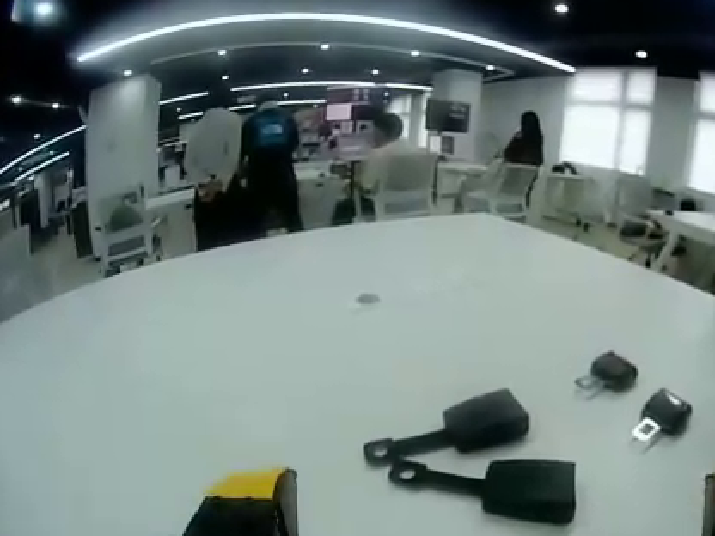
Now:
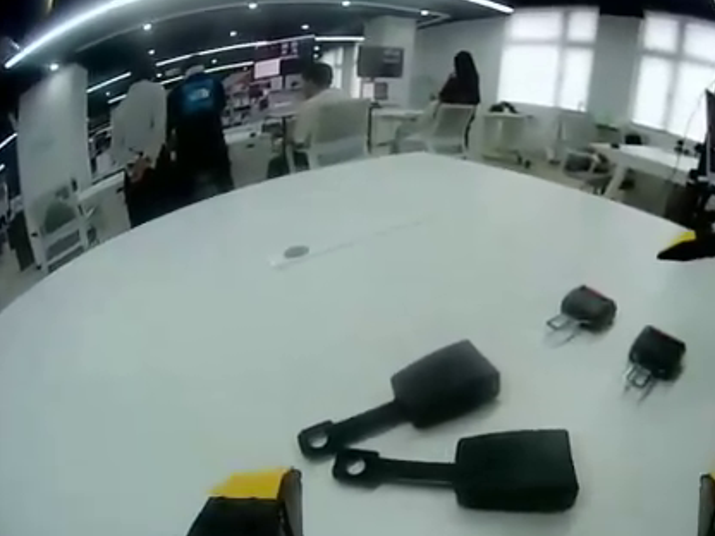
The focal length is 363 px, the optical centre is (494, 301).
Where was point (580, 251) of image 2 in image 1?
[616, 320]
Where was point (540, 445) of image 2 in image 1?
[552, 472]
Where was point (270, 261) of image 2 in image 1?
[342, 305]
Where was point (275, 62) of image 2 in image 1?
[347, 107]
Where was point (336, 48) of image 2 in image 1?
[404, 96]
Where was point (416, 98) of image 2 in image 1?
[481, 154]
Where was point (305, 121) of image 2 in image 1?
[373, 168]
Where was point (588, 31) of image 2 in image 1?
[646, 93]
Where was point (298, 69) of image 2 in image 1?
[368, 116]
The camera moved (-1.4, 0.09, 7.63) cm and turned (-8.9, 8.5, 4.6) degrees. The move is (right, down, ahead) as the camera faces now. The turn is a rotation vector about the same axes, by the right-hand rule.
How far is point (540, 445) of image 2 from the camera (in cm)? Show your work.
In image 1: (552, 472)
Lens distortion: too large to triangulate
Depth ~ 21.5 cm
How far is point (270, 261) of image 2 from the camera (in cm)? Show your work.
In image 1: (342, 305)
Lens distortion: too large to triangulate
Depth ~ 45.6 cm
